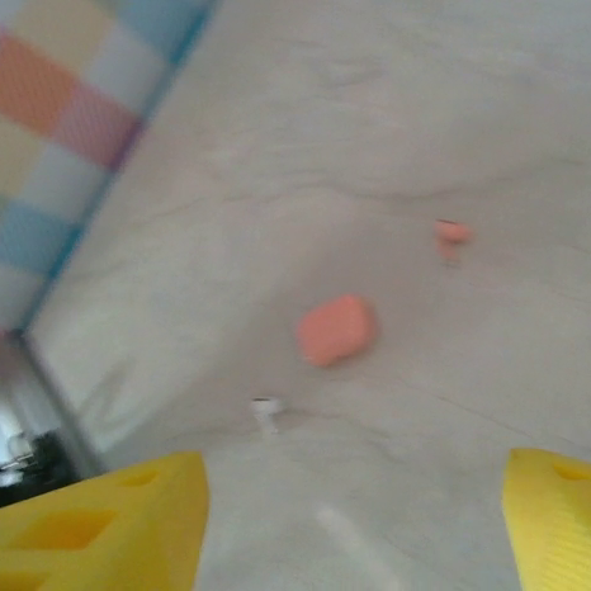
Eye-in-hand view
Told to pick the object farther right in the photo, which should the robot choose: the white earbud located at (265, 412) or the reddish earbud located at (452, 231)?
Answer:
The reddish earbud.
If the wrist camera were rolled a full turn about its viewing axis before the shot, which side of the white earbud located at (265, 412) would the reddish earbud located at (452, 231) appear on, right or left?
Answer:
Right.
